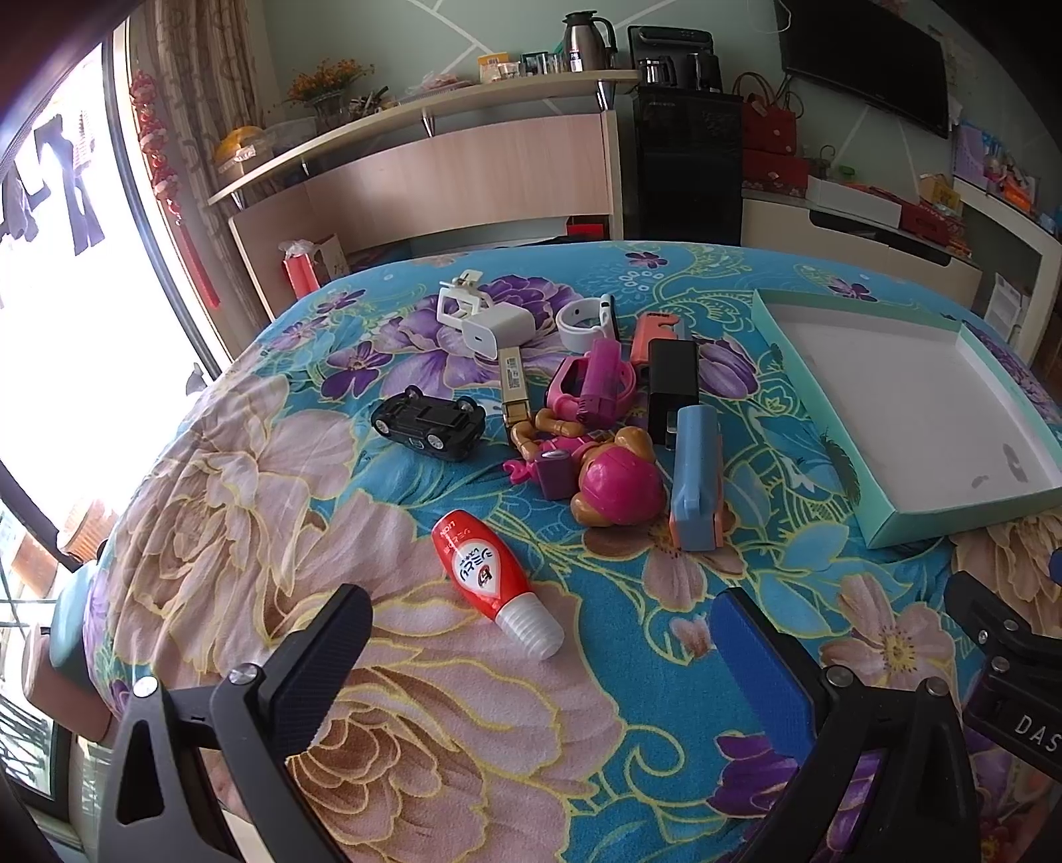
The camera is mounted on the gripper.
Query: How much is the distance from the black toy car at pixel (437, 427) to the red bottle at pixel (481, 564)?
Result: About 89 mm.
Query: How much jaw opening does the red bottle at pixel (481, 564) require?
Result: About 25 mm.
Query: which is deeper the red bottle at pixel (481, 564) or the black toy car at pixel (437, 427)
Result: The black toy car.
